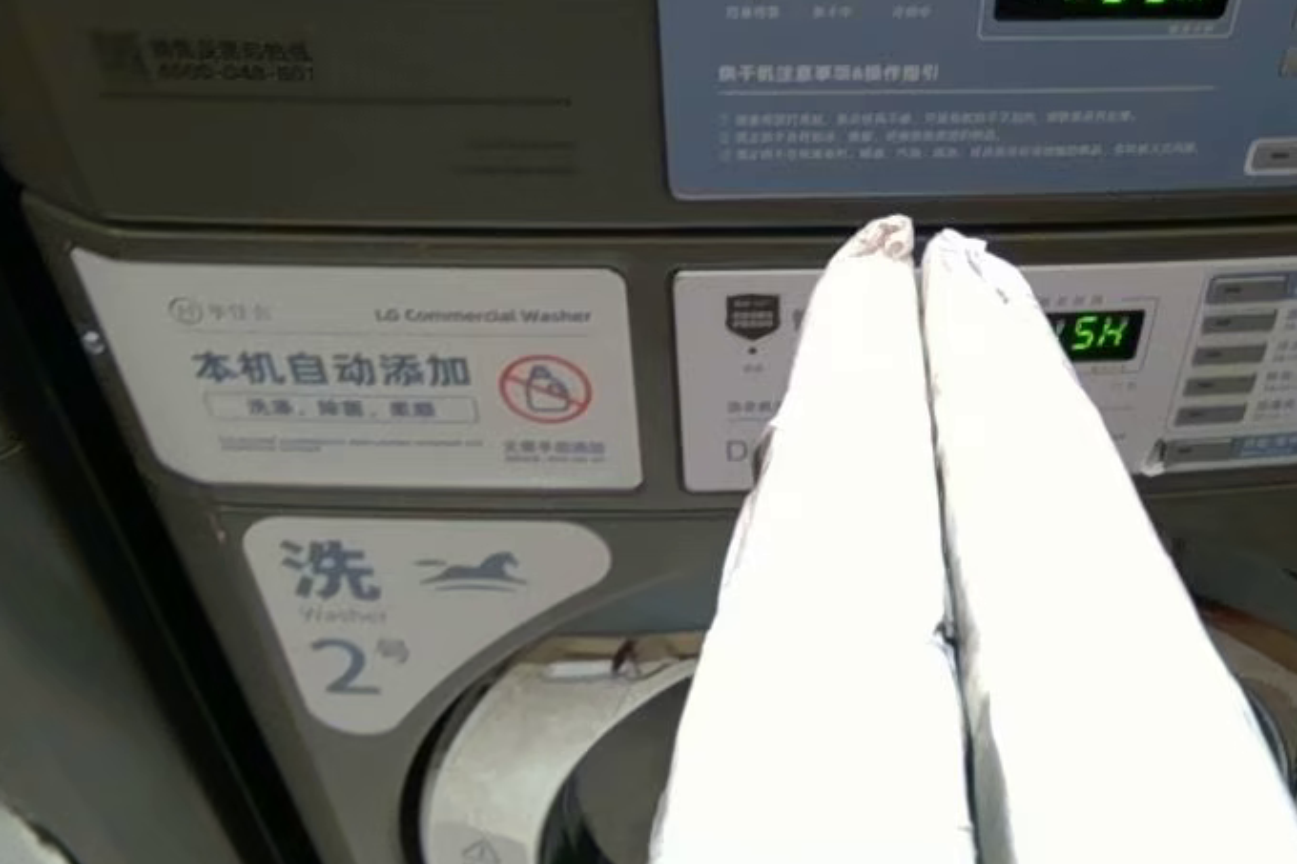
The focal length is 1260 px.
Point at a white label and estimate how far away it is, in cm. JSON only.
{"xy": [313, 374], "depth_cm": 44.9}
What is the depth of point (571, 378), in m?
0.452
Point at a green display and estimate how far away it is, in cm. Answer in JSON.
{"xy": [1101, 336], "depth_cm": 45.4}
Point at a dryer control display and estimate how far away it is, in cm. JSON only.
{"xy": [941, 31], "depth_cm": 37.1}
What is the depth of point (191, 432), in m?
0.469
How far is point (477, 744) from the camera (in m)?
0.610
